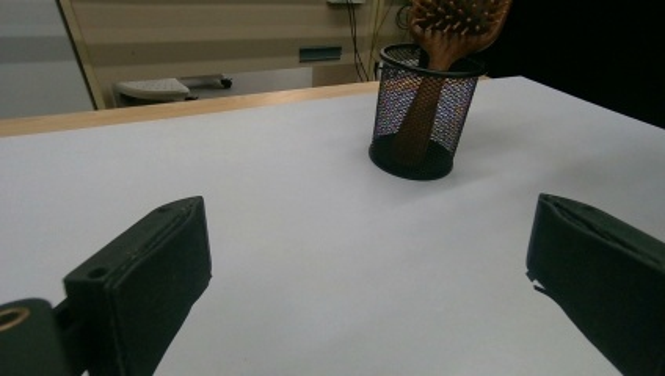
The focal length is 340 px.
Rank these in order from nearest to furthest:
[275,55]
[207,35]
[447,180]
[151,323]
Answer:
[151,323]
[447,180]
[207,35]
[275,55]

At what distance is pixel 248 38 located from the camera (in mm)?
1357

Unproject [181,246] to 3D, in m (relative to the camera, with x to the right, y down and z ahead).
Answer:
(-0.033, 0.013, 0.074)

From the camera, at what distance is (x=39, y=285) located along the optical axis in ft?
0.62

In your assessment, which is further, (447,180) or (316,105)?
(316,105)

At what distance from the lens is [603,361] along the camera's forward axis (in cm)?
17.9

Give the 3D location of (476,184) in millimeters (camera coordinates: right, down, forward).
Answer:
(131, -4, 311)

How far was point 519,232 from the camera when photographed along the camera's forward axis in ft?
0.85

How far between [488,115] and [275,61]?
47.37 inches

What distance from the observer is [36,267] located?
0.655 feet

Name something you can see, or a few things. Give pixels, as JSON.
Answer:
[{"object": "mesh cup", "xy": [424, 110]}]

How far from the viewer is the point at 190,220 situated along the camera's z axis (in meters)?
0.08

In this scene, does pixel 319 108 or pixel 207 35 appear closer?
pixel 319 108

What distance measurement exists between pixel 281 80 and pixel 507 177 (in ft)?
6.90

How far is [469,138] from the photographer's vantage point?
1.271ft

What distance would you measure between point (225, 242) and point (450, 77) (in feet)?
0.67

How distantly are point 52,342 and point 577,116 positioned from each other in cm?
57.9

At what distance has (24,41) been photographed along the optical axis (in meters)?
1.01
